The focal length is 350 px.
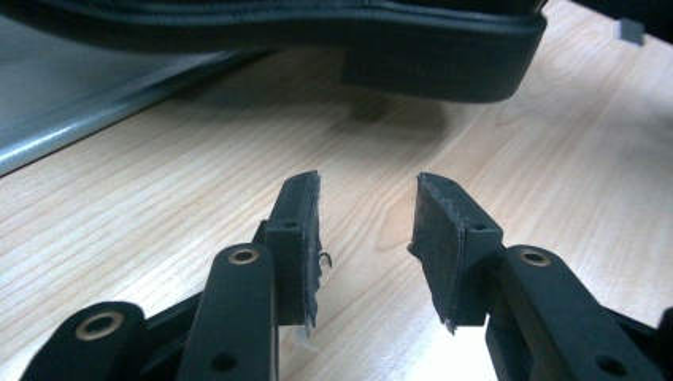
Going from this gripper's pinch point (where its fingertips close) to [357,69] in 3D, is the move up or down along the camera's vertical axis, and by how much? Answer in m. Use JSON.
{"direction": "up", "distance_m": 0.064}

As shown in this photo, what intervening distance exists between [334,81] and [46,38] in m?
0.187

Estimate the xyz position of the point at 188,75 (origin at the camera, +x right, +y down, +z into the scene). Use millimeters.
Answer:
(-92, -72, 213)

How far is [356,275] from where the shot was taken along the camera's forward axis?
15.5cm

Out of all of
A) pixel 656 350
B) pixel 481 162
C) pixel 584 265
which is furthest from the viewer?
pixel 481 162

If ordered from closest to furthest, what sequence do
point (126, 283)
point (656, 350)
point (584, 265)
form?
point (656, 350), point (126, 283), point (584, 265)

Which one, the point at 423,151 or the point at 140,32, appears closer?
the point at 140,32

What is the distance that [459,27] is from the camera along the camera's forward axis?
142mm

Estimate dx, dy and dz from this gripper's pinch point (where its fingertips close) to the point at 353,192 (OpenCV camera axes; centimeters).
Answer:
(-0.1, -0.6, 6.8)

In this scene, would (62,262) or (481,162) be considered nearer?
(62,262)

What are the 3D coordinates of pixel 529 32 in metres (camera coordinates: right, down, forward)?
(0.083, -0.068, 0.147)

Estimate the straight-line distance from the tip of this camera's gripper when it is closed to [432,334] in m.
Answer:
0.068

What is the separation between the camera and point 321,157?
193 millimetres

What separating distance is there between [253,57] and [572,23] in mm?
306

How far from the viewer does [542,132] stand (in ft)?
0.750

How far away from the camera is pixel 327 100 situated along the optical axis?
22.1cm

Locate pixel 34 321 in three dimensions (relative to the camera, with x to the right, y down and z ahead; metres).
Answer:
(-0.114, 0.049, 0.129)

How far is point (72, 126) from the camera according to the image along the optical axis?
0.181 m

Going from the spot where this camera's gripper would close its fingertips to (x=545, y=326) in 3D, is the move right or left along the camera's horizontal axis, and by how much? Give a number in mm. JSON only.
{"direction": "right", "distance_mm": 23}

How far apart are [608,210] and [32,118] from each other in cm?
32.3

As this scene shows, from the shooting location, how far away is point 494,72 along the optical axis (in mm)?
157

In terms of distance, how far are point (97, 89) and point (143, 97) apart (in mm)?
29

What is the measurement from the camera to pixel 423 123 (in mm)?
220

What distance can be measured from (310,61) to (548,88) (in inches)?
7.08

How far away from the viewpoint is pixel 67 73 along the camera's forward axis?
20.5 cm

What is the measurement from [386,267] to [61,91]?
207 mm

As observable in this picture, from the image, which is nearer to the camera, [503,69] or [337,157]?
[503,69]
